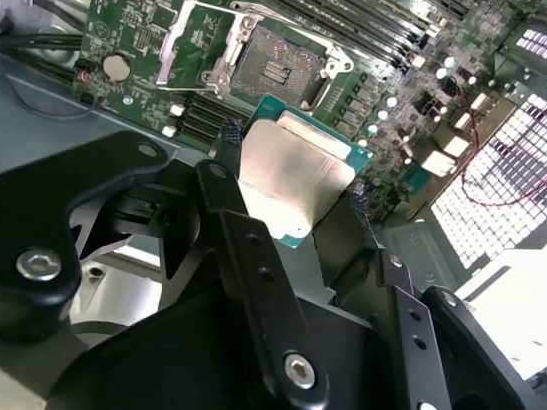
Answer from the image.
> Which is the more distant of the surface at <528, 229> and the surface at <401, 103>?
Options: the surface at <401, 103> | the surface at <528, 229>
the surface at <401, 103>
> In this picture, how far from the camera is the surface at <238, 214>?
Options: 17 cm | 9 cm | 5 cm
9 cm
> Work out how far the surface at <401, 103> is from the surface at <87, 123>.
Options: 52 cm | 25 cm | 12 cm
25 cm
